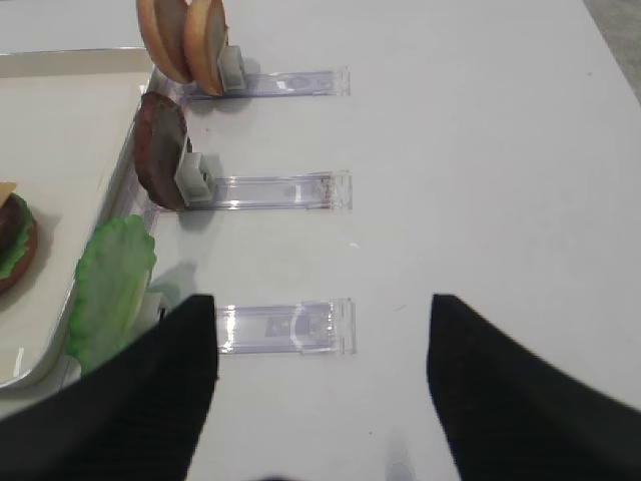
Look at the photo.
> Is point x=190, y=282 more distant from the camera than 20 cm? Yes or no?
Yes
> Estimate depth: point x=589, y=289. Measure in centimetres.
35.0
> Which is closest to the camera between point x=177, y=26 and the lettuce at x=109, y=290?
lettuce at x=109, y=290
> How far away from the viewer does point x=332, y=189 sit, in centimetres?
42.1
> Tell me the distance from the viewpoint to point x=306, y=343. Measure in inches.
13.4
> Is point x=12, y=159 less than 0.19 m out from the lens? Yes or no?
No
